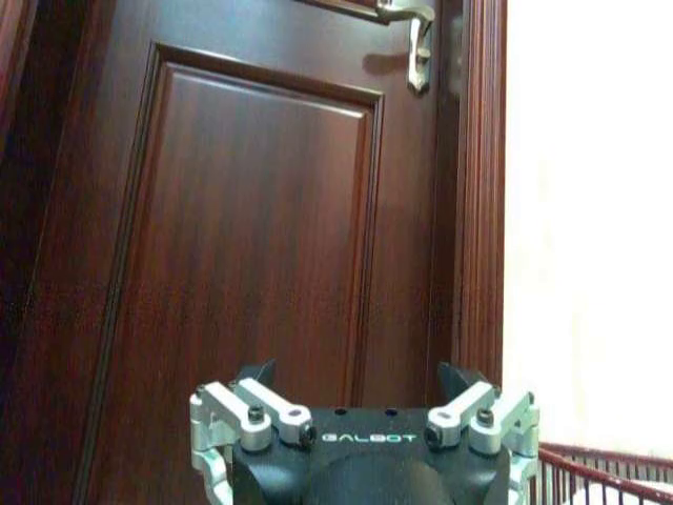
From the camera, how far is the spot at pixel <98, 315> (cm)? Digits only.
55.4
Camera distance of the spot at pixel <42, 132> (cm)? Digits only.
53.3
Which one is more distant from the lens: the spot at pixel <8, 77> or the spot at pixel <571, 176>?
spot at pixel <571, 176>
